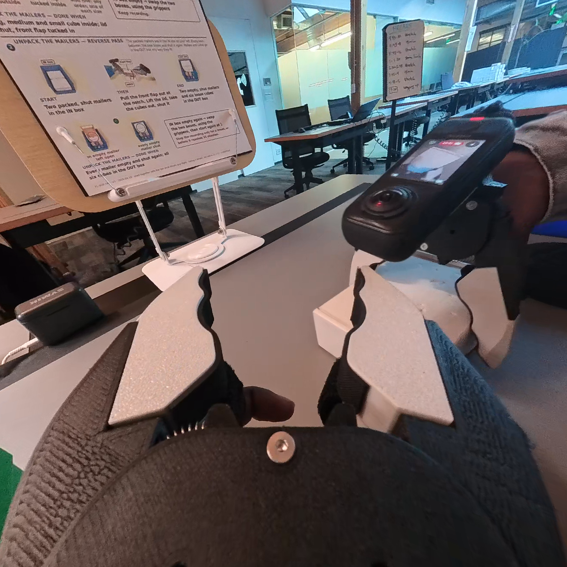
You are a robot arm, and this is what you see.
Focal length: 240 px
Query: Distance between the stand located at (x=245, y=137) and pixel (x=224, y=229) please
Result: About 18.8 cm
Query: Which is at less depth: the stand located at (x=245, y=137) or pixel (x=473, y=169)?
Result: Pixel (x=473, y=169)
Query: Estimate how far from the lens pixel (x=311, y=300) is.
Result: About 32.7 cm
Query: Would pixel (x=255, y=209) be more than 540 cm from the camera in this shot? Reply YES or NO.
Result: NO
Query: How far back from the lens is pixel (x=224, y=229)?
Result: About 53.9 cm
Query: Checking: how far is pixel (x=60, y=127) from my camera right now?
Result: About 30.0 cm
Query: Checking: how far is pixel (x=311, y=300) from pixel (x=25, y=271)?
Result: About 193.5 cm
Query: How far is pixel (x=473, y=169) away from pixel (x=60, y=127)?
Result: About 44.1 cm
